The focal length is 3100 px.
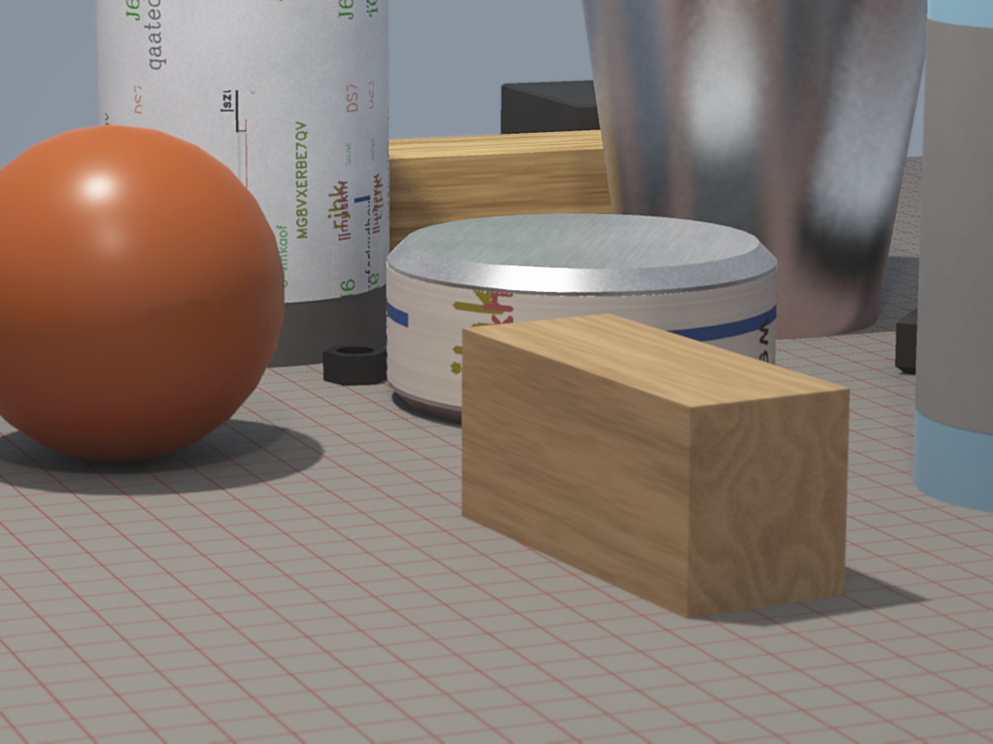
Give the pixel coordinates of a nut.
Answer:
[354, 364]

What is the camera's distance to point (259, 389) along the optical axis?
0.689 m

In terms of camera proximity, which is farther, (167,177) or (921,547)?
(167,177)

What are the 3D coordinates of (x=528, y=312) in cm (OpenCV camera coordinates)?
(0.7, -1.2, 63.7)

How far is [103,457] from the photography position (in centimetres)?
60.9

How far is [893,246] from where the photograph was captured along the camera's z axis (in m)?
0.888

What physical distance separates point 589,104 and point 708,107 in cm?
15.4

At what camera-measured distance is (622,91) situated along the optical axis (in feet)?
2.448

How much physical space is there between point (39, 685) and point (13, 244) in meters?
0.139

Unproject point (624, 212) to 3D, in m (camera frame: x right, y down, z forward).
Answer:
(0.031, -0.039, 0.760)

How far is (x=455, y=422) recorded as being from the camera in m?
0.655

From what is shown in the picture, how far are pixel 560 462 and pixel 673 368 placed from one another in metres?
0.027

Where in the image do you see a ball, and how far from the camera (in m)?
[131, 293], 0.584 m

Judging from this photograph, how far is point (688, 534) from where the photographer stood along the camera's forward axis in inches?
19.94

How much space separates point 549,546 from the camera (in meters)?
0.548

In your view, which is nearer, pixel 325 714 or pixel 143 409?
pixel 325 714

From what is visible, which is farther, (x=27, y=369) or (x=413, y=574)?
(x=27, y=369)

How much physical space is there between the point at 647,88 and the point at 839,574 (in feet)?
0.785

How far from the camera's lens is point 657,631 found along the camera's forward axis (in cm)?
50.2
